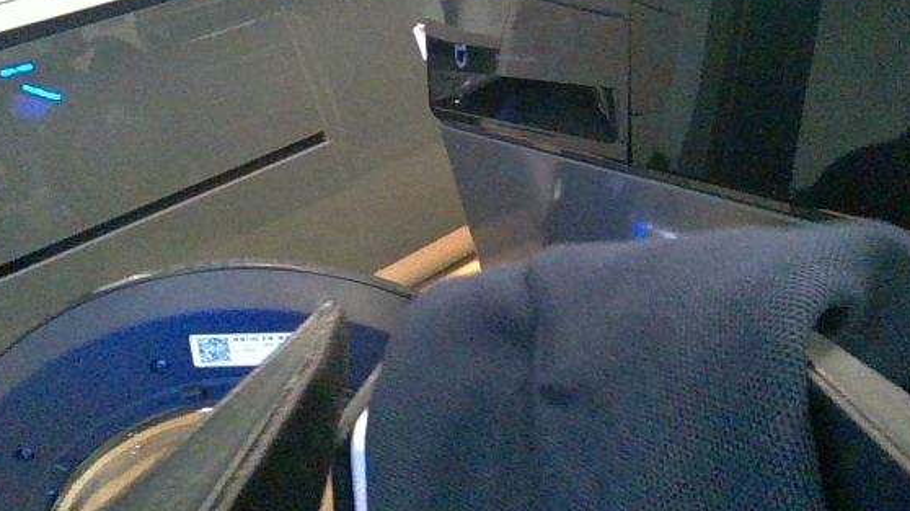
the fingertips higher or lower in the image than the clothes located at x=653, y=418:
Higher.
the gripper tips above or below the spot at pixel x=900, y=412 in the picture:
Above.
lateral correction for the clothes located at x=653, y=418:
0.015m to the right.
